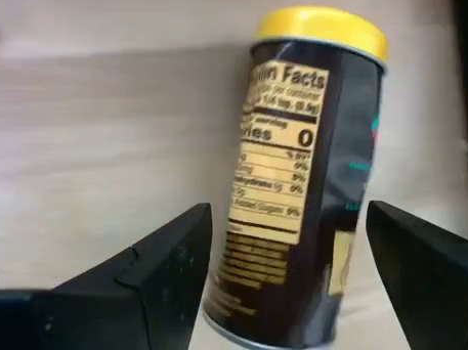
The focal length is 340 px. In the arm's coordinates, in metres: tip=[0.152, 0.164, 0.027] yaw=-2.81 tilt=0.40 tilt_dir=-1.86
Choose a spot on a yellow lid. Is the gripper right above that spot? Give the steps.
Yellow lid: pixel (321, 29)
Where the gripper would land: (297, 220)
Offset right in the image ≈ 0.003 m
Offset up in the image ≈ 0.059 m
Image right, in the arm's axes = (cos(yaw), sin(yaw)) = (cos(-2.81), sin(-2.81)) = (-0.946, -0.326)
Image up, in the arm's axes = (-sin(yaw), cos(yaw)) = (0.326, -0.946)
Move = offset right × image right + offset up × image up = 0.003 × (-0.946, -0.326) + 0.059 × (0.326, -0.946) = (0.016, -0.057) m
New position = tip + move = (0.152, 0.164) + (0.016, -0.057) = (0.168, 0.107) m
Length of the move = √(0.016² + (-0.057)²) = 0.059 m
Lined up (within 0.02 m)? 0.059 ≥ 0.02, so no
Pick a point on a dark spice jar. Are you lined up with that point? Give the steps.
Dark spice jar: pixel (298, 176)
Where the gripper would land: (297, 220)
Offset right in the image ≈ -0.004 m
Offset up in the image ≈ 0.015 m
Image right, in the arm's axes = (cos(yaw), sin(yaw)) = (cos(-2.81), sin(-2.81)) = (-0.946, -0.326)
Image up, in the arm's axes = (-sin(yaw), cos(yaw)) = (0.326, -0.946)
Move = offset right × image right + offset up × image up = -0.004 × (-0.946, -0.326) + 0.015 × (0.326, -0.946) = (0.009, -0.013) m
New position = tip + move = (0.152, 0.164) + (0.009, -0.013) = (0.161, 0.151) m
Length of the move = √(0.009² + (-0.013)²) = 0.016 m
Lined up (within 0.02 m)? 0.016 < 0.02, so yes
